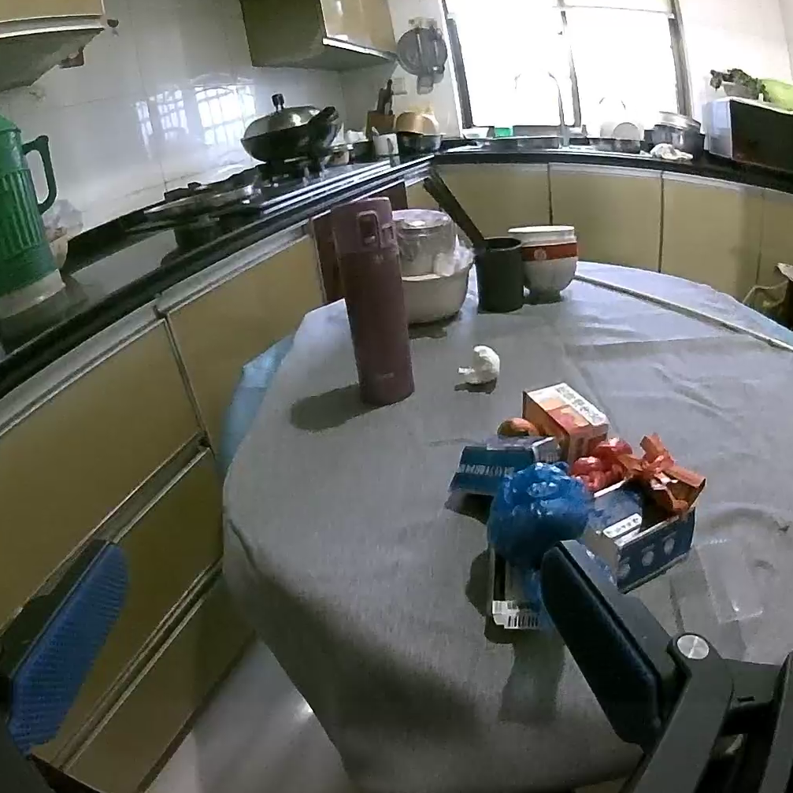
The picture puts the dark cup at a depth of 68.2 centimetres.
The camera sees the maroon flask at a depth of 44.6 centimetres.
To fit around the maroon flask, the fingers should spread 6.0 centimetres.
